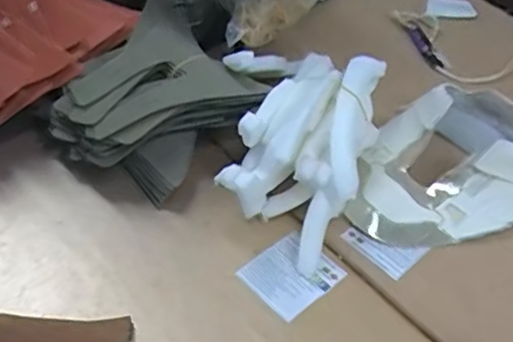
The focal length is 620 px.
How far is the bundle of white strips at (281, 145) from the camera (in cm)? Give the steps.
Edges: (311, 53), (310, 277)
Physical size ≈ 23.4 cm
Apparent size = √((311 - 310)² + (277 - 53)²) = 224 px
Distance = focal length × physical size / apparent size = 620 × 23.4 / 224 = 64.8 cm
